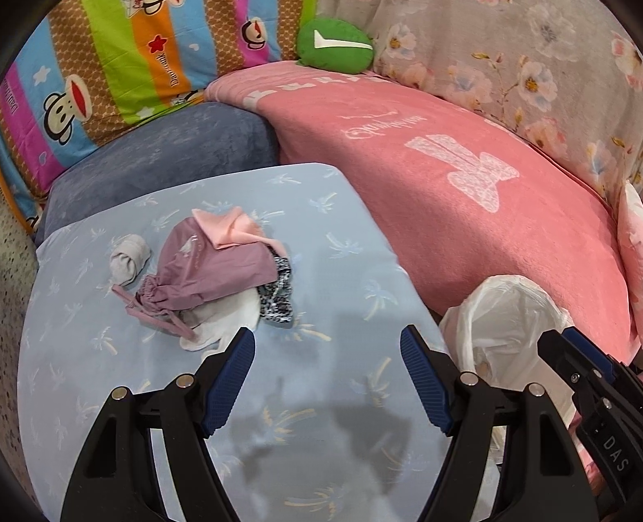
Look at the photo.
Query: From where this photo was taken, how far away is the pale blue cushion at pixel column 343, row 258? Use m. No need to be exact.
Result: In camera coordinates, the pale blue cushion at pixel column 343, row 258 has a depth of 0.31 m.
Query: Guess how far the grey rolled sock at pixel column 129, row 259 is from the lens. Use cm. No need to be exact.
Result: In camera coordinates, the grey rolled sock at pixel column 129, row 259 has a depth of 25 cm.
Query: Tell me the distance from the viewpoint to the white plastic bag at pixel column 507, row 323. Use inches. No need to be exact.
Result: Relative to the camera, the white plastic bag at pixel column 507, row 323 sits at a depth of 13 in.
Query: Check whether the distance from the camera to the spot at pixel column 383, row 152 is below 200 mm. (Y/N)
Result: N.
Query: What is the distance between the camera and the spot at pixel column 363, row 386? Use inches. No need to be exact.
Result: The spot at pixel column 363, row 386 sits 8 in from the camera.
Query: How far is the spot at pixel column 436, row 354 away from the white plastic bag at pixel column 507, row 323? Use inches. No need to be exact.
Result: Between the spot at pixel column 436, row 354 and the white plastic bag at pixel column 507, row 323, the distance is 15 in.
